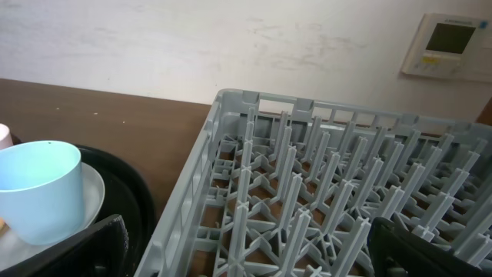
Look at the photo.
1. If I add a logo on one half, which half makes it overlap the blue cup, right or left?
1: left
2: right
1
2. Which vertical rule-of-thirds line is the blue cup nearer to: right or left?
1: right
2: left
2
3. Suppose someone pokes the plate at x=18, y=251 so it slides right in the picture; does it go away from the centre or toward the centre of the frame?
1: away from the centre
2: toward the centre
2
